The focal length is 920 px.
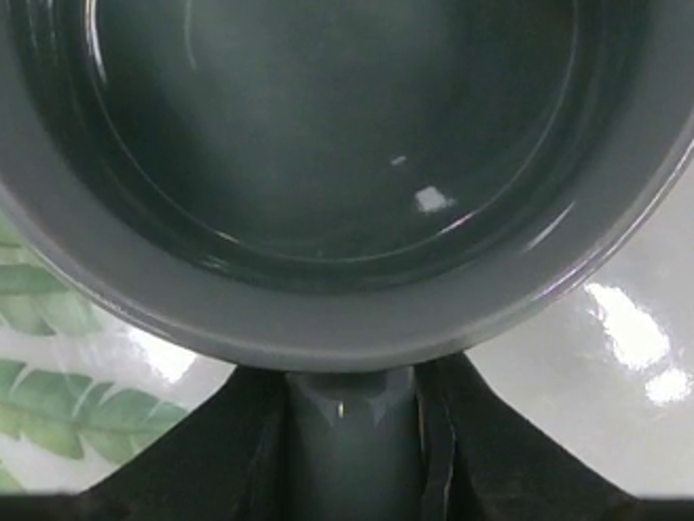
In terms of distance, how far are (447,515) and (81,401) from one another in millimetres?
129

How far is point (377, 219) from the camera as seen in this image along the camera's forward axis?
133 mm

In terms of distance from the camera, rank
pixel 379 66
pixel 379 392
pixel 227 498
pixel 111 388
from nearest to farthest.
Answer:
pixel 227 498
pixel 379 392
pixel 379 66
pixel 111 388

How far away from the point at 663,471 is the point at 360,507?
0.110m

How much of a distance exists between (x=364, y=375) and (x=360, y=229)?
31mm

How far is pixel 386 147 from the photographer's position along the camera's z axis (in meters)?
0.132

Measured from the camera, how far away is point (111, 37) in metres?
0.131

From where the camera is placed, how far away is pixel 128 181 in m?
0.130

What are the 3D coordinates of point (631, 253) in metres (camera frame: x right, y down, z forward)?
(0.060, -0.002, 0.189)

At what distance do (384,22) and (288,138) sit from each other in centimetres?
2.2

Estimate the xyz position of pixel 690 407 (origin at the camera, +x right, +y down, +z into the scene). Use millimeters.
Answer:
(74, 32, 195)

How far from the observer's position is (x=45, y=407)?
0.610 feet

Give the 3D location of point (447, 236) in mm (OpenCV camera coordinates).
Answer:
(14, -4, 130)

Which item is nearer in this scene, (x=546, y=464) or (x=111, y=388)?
(x=546, y=464)

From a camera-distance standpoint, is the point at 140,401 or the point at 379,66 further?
the point at 140,401

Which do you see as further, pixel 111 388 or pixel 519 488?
pixel 111 388

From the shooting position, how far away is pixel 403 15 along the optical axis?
0.425ft

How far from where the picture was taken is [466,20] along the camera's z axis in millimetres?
129

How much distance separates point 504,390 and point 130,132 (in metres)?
0.098

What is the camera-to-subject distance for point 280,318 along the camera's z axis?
0.101 meters

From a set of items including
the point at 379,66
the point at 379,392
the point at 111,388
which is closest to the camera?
the point at 379,392

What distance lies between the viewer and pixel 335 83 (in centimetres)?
13.1
